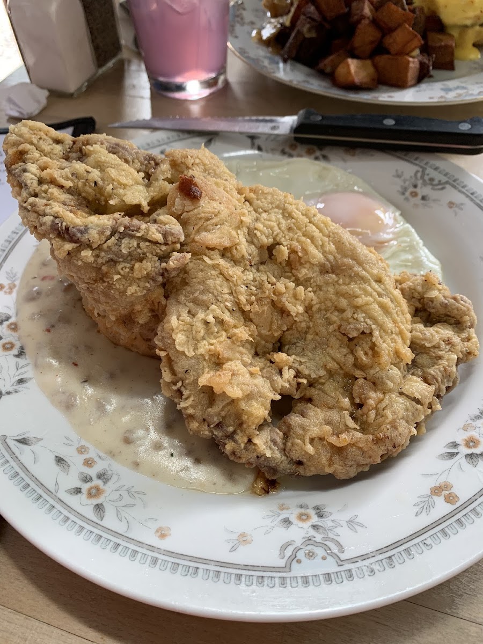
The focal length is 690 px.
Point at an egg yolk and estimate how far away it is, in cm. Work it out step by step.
Position in the image: (358, 216)
Edges: (307, 199), (394, 234)
Size in pixels = √((394 − 307)² + (234 − 199)²) = 94 px
Actual size ≈ 4.4 cm
Distance from the camera = focal length × actual size ÷ size in pixels = 690 × 4.4 ÷ 94 = 32.3 cm
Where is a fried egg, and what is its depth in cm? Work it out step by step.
Position in the image: (343, 205)
Edges: (225, 159), (440, 263)
Size in pixels = √((440 − 225)² + (263 − 159)²) = 239 px
Actual size ≈ 11.4 cm
Distance from the camera = focal length × actual size ÷ size in pixels = 690 × 11.4 ÷ 239 = 32.9 cm
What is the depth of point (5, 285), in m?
0.29
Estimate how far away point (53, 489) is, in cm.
22.9
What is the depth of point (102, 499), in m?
0.23
